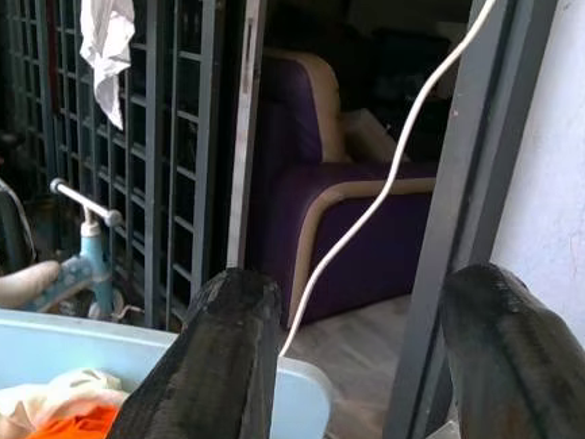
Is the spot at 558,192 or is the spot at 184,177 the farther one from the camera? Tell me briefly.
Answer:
Farther: the spot at 184,177
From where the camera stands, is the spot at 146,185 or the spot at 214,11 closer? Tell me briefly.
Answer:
The spot at 214,11, by the look of it.
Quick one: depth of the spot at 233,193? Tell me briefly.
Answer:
Depth: 4.6 ft.
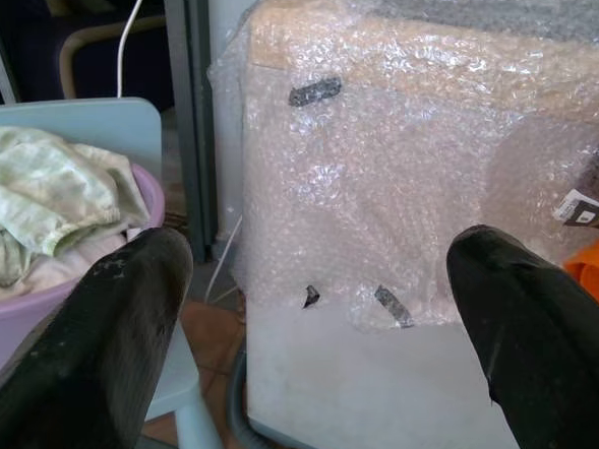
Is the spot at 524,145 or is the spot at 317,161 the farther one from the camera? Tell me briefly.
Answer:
Farther: the spot at 317,161
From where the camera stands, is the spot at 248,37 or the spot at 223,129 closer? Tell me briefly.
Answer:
The spot at 248,37, by the look of it.
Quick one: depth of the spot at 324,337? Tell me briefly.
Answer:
Depth: 1.9 ft.
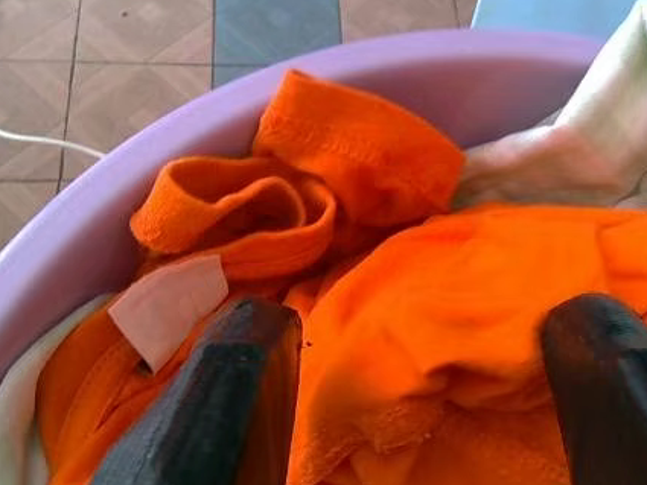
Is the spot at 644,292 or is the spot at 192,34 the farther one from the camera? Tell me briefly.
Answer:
Farther: the spot at 192,34
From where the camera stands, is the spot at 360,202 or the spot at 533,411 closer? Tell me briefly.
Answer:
The spot at 533,411, by the look of it.
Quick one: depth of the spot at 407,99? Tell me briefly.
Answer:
Depth: 0.5 ft.
